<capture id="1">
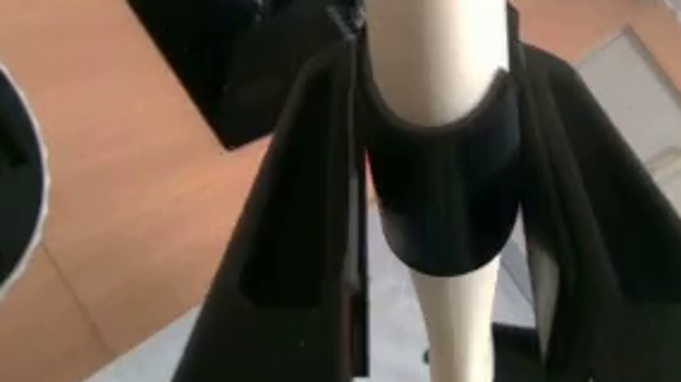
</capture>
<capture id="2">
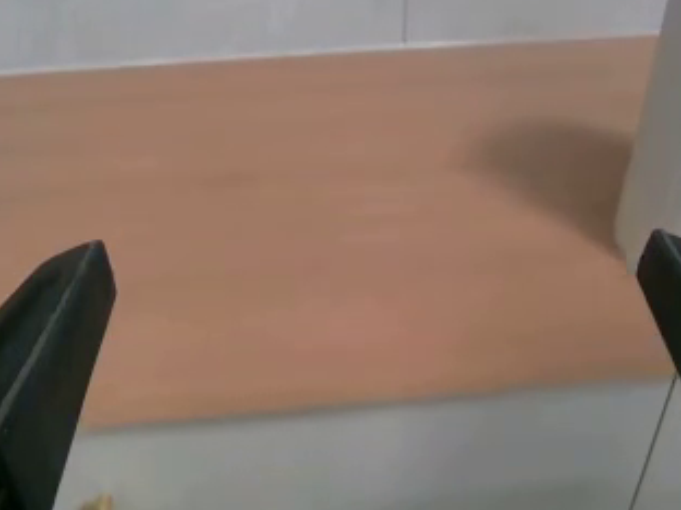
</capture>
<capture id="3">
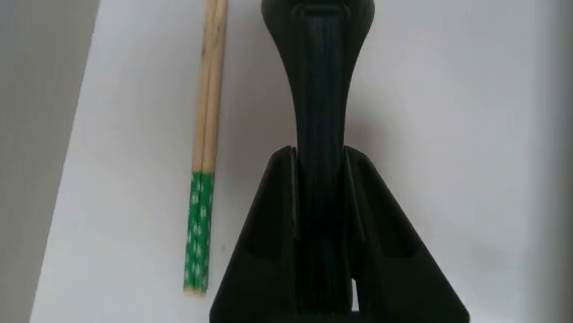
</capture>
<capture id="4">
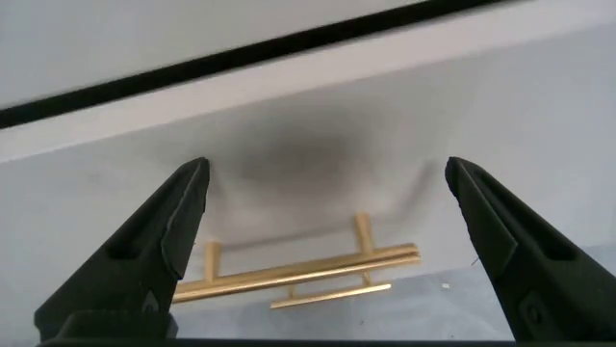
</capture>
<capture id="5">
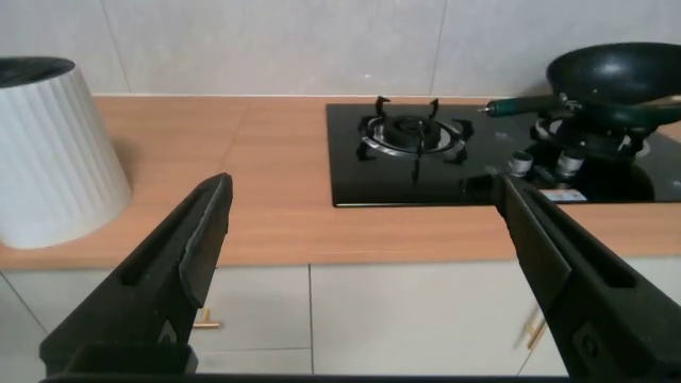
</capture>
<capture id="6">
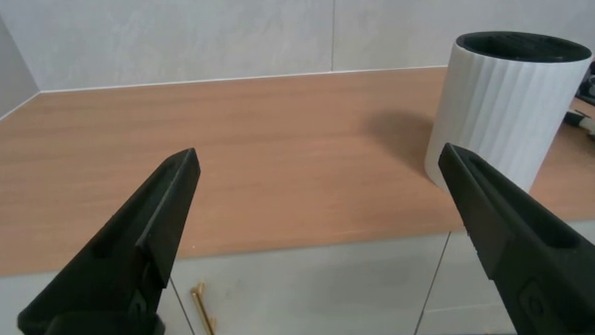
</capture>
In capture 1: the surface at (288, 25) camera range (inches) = 32.6
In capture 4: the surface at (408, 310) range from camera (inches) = 22.6
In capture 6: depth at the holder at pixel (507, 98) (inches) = 14.5
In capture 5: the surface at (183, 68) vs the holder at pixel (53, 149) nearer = holder at pixel (53, 149)
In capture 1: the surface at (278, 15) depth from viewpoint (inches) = 32.3
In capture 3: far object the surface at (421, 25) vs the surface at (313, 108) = surface at (421, 25)
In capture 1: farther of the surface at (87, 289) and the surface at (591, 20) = surface at (591, 20)
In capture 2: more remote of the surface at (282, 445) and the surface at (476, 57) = surface at (476, 57)
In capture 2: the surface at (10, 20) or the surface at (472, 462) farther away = surface at (10, 20)
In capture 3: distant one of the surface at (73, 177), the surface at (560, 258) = surface at (73, 177)
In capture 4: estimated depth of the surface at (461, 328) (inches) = 20.4
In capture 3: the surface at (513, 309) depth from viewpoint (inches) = 7.6
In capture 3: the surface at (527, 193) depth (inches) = 7.9
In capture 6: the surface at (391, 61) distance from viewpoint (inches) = 36.3
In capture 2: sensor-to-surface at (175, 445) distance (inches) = 15.5
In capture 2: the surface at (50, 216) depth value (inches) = 22.0
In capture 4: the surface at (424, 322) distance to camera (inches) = 21.7
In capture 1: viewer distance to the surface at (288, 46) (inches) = 31.7
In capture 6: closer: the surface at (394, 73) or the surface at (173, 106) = surface at (173, 106)
